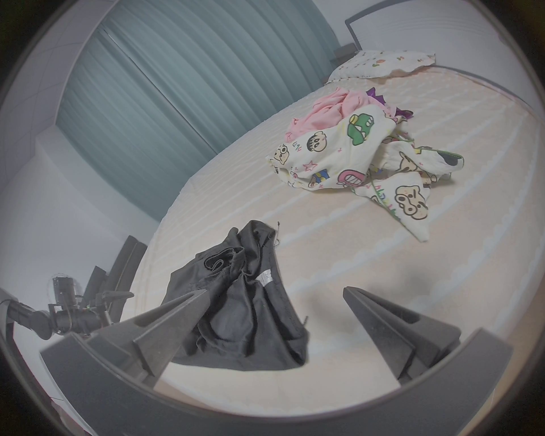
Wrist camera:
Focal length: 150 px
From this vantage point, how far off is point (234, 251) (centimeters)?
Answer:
24.1 cm
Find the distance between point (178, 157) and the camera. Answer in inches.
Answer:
57.4 in
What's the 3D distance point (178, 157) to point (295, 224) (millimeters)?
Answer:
1809 mm
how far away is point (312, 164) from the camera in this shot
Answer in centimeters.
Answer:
23.1 cm
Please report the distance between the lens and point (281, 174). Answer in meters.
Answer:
0.335 m
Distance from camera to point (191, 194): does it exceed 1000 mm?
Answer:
no
